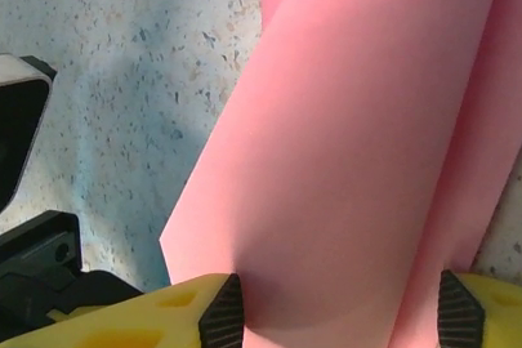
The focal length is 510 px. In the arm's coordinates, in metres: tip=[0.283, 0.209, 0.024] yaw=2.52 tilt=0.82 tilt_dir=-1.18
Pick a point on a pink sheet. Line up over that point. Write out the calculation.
Pink sheet: at (311, 191)
Spot straight below the gripper: (341, 299)
Gap right in the image ≈ 0.001 m
Gap up in the image ≈ 0.021 m
Image right, in the arm's axes = (cos(yaw), sin(yaw)) = (cos(2.52), sin(2.52)) = (-0.813, 0.582)
Image up, in the arm's axes = (-sin(yaw), cos(yaw)) = (-0.582, -0.813)
Move = gap right · image right + gap up · image up = 0.001 · (-0.813, 0.582) + 0.021 · (-0.582, -0.813) = (-0.013, -0.016) m
Goal = tip + move = (0.283, 0.209) + (-0.013, -0.016) = (0.270, 0.193) m
Length of the move = √((-0.013)² + (-0.016)²) = 0.021 m
Lined up already (within 0.02 m)? 0.021 ≥ 0.02, so no
